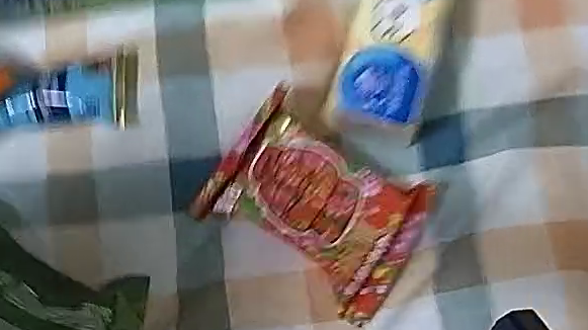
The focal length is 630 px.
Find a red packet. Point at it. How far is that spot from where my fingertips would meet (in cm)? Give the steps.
Where the fingertips would meet: pixel (241, 306), depth ~ 12.9 cm
Red packet: pixel (323, 211), depth ~ 34.6 cm
Ahead = object depth - fingertip depth = 34.6 - 12.9 = 21.7 cm
Right of the fingertips ~ 4.7 cm
Down from the fingertips ~ 0.6 cm
Total distance = sqrt(ahead**2 + right**2 + down**2) = sqrt(21.7**2 + 4.7**2 + 0.6**2) = 22.2 cm
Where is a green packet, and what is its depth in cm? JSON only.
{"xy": [54, 323], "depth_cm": 34.0}
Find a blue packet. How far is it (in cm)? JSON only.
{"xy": [70, 94], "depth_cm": 38.2}
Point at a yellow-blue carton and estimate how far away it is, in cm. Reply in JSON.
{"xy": [395, 47], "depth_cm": 32.7}
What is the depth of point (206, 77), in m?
0.384
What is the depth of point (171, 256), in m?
0.362
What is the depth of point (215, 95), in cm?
38.0
